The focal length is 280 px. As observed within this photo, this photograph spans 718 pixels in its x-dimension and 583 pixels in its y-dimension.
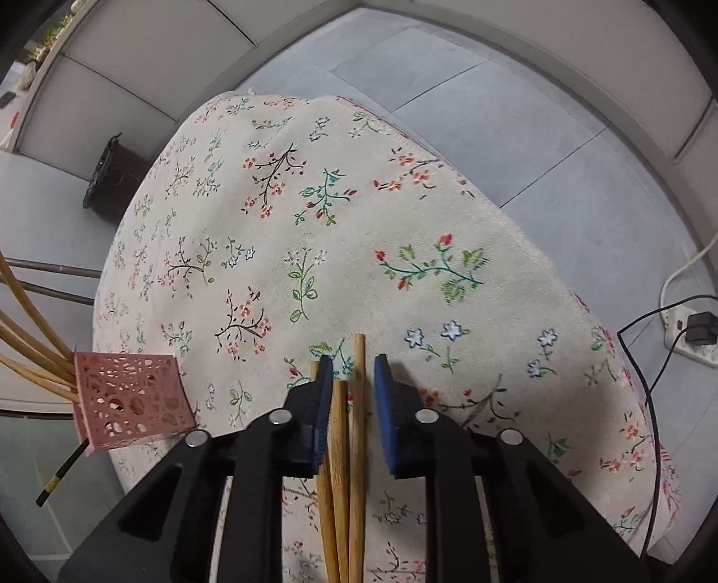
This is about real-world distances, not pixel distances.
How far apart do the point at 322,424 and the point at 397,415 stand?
0.024 meters

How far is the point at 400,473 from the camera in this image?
6.6 centimetres

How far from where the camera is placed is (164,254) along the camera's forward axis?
22.5cm

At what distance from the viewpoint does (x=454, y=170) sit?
12.9 centimetres

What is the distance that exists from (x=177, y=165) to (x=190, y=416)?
273 mm

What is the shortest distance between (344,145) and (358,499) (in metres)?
0.218

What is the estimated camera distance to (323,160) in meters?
0.172

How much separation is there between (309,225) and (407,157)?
0.073 meters

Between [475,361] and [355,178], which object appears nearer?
[475,361]

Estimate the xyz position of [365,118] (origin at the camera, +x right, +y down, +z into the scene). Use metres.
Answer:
(0.008, -0.125, 0.166)

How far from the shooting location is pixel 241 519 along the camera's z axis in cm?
4.1

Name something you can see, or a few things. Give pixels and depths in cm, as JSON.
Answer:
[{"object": "cloth", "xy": [387, 489], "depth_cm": 12.2}]

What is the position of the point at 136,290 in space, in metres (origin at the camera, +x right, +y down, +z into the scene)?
(-0.253, -0.007, 0.248)

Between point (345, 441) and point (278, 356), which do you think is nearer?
point (345, 441)

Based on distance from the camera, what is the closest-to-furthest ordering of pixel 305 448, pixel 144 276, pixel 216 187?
pixel 305 448
pixel 216 187
pixel 144 276

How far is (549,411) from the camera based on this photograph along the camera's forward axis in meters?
0.097

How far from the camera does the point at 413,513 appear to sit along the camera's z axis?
0.373 ft

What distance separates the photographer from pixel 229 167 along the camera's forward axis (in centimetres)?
19.6
